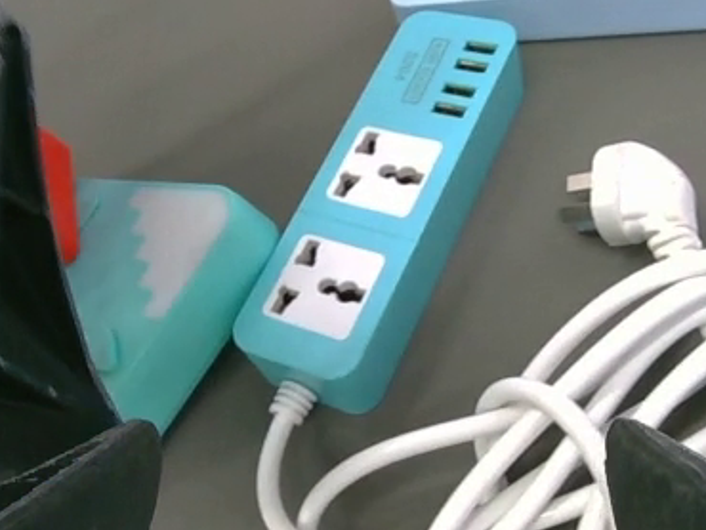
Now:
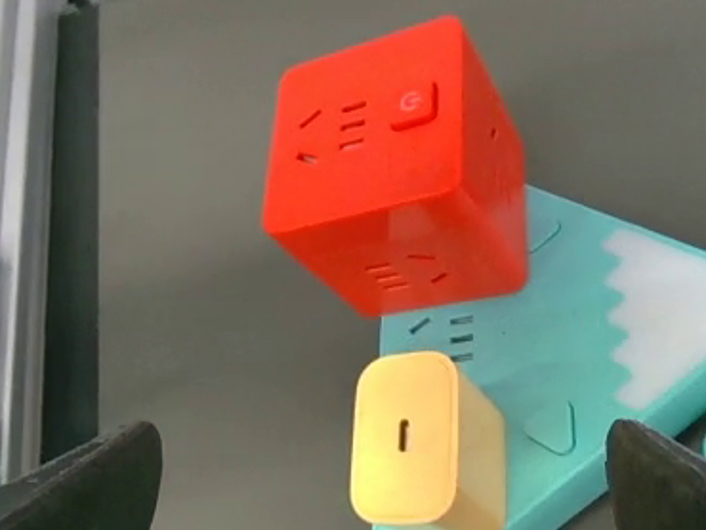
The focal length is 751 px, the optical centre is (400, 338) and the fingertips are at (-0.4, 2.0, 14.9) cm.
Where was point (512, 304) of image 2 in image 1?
[72, 271]
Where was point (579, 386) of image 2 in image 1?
[118, 315]
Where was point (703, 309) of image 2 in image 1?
[195, 229]
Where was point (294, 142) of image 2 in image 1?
out of view
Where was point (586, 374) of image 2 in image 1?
[123, 304]
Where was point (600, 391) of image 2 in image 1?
[133, 314]
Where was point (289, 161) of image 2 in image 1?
out of view
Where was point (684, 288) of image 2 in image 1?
[181, 218]
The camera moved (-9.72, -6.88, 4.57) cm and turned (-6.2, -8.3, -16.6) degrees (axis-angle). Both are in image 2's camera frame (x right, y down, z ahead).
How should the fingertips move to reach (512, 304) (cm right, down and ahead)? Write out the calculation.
In image 1: (72, 271)
Lens distortion: small
Without the rotation = (72, 271) rotated by (6.2, 8.3, 16.6) degrees = (231, 120)
Shift in x = 231 - 512 = -281 px
Pixels from centre = 231 - 400 = -169 px
Depth = (focal length · move right - pixels from centre · move ahead) / shift = (751 · (-9.72) - (-169) · 4.57) / (-281) = (-7299.72 - (-772.33)) / (-281) = -6527.39 / (-281) = 23.2 cm
Right of the camera = (x - centre x) · depth / focal length = (512 - 400) · 23.2 / 751 = 3.5 cm
Down from the camera = (y - centre y) · depth / focal length = (304 - 338) · 23.2 / 751 = -1.1 cm
From the fingertips = (right, down, depth) - fingertips = (3.5, -1.1, 23.2) - (-0.4, 2.0, 14.9) = (3.9, -3.1, 8.3) cm
Is that point where the fingertips would close? no
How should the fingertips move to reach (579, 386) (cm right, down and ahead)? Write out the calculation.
In image 1: (118, 315)
Lens distortion: small
Without the rotation = (118, 315) rotated by (6.2, 8.3, 16.6) degrees = (261, 174)
Shift in x = 261 - 579 = -318 px
Pixels from centre = 261 - 400 = -139 px
Depth = (focal length · move right - pixels from centre · move ahead) / shift = (751 · (-9.72) - (-139) · 4.57) / (-318) = (-7299.72 - (-635.23)) / (-318) = -6664.49 / (-318) = 21.0 cm
Right of the camera = (x - centre x) · depth / focal length = (579 - 400) · 21.0 / 751 = 5.0 cm
Down from the camera = (y - centre y) · depth / focal length = (386 - 338) · 21.0 / 751 = 1.3 cm
From the fingertips = (right, down, depth) - fingertips = (5.0, 1.3, 21.0) - (-0.4, 2.0, 14.9) = (5.4, -0.7, 6.1) cm
Is that point where the fingertips would close? no
